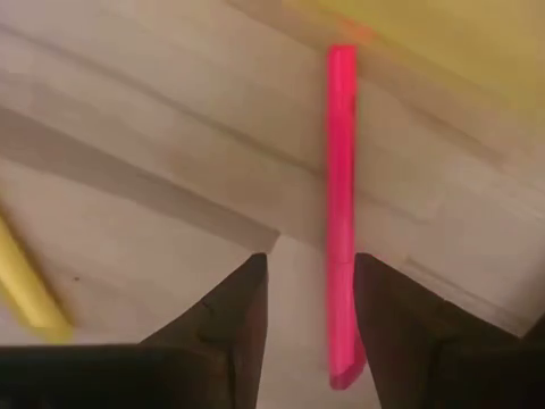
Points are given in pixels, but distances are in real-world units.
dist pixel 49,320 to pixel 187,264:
6.4 cm.
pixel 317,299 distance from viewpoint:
15.5 cm.
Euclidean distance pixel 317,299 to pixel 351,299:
1.5 cm.
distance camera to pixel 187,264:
15.2 cm.
